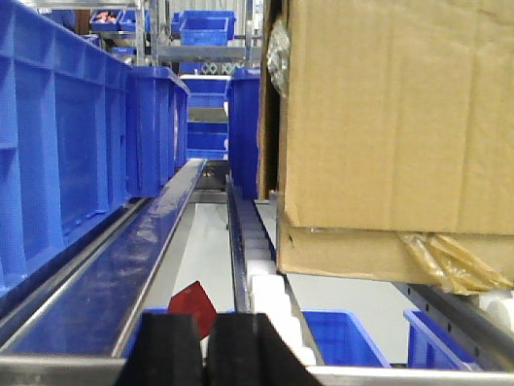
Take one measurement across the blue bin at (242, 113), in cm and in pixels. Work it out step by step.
True size ≈ 15.5 cm
Edges: (241, 188), (244, 68)
Apparent size = √((244 − 241)² + (188 − 68)²) = 120 px
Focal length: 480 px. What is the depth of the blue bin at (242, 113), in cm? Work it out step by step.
Depth = focal length × true size ÷ apparent size = 480 × 15.5 ÷ 120 = 62.0 cm
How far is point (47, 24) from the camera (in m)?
0.31
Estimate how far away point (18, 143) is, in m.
0.29
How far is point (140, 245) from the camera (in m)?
0.41
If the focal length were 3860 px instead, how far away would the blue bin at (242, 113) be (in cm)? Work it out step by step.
Depth = focal length × true size ÷ apparent size = 3860 × 15.5 ÷ 120 = 498.6 cm
